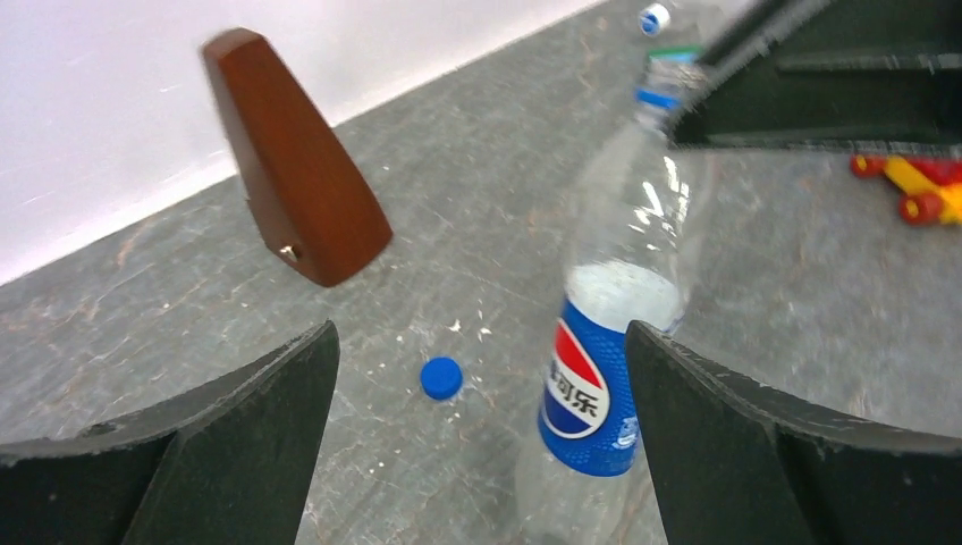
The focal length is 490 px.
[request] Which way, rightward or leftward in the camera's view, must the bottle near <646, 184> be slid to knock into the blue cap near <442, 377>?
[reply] leftward
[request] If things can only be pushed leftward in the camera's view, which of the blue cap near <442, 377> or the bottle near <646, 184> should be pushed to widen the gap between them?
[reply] the blue cap
